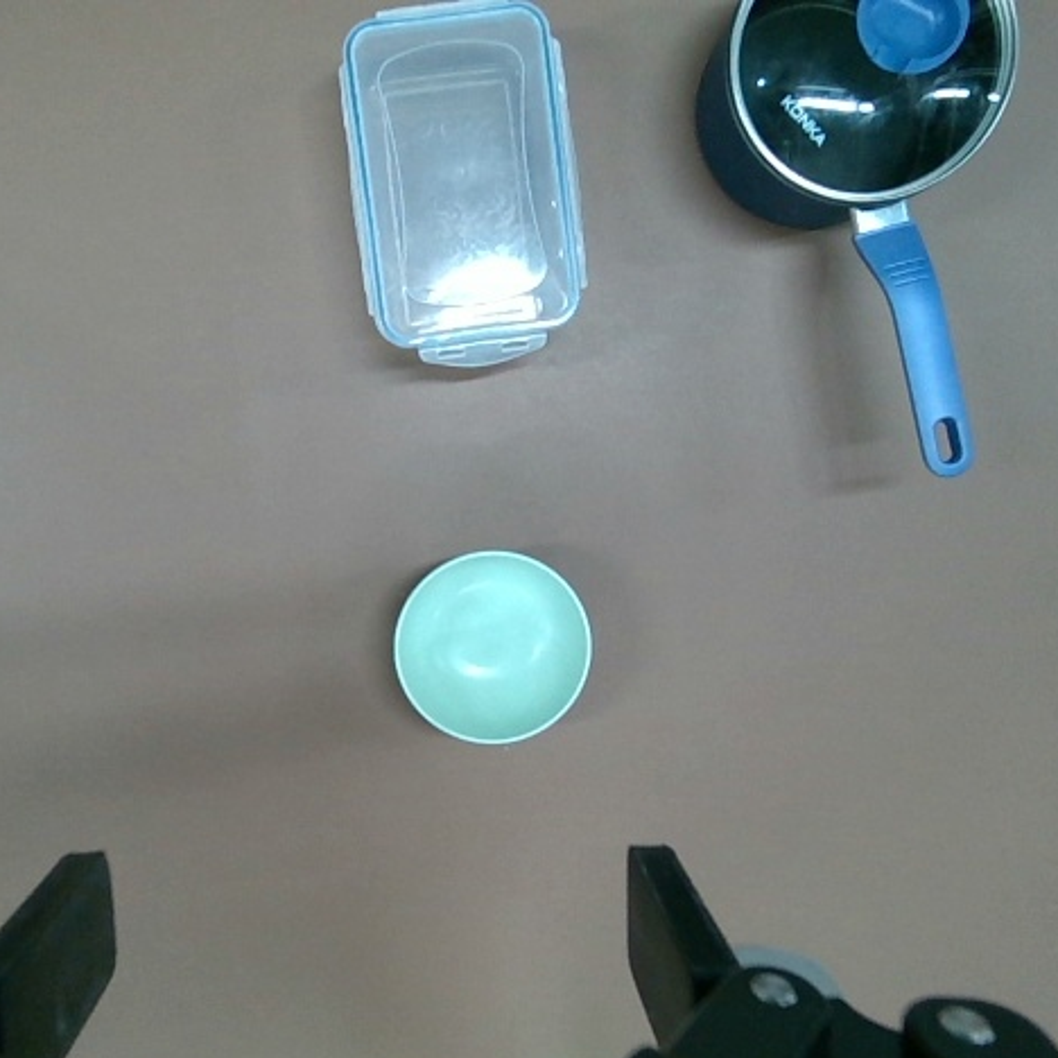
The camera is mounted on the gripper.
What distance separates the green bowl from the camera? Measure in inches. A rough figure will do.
25
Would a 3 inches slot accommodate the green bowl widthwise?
no
